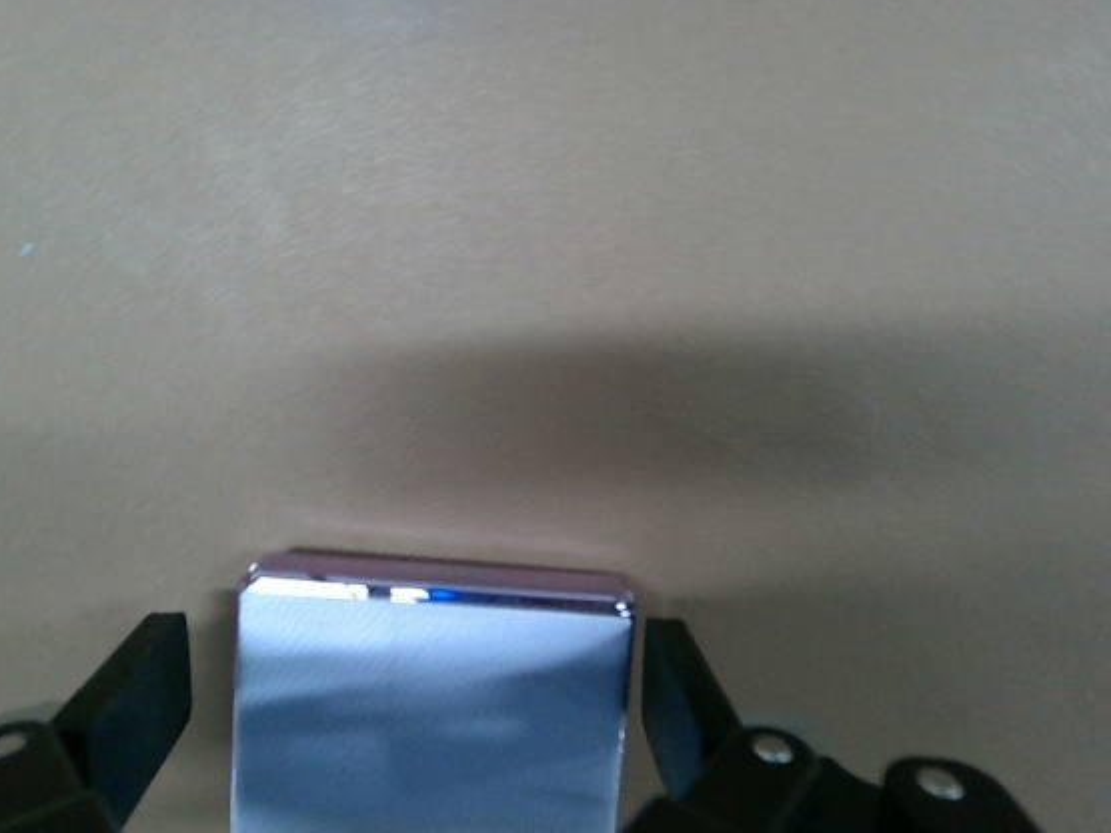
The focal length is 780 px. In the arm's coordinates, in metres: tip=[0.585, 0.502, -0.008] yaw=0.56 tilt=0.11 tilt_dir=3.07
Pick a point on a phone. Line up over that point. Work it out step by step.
Phone: at (419, 693)
Where the gripper would land: (424, 637)
Gap right in the picture ~ 0.002 m
Gap up in the picture ~ -0.002 m
Picture right, in the arm's axes = (cos(yaw), sin(yaw)) = (cos(0.56), sin(0.56)) = (0.847, 0.531)
Picture up, in the arm's axes = (-sin(yaw), cos(yaw)) = (-0.531, 0.847)
Move = gap right * picture right + gap up * picture up = 0.002 * (0.847, 0.531) + (-0.002) * (-0.531, 0.847) = (0.003, -0.001) m
New position = tip + move = (0.585, 0.502) + (0.003, -0.001) = (0.588, 0.501) m
Length of the move = sqrt(0.003**2 + (-0.001)**2) = 0.003 m
Already lined up (within 0.02 m)? 0.003 < 0.02, so yes
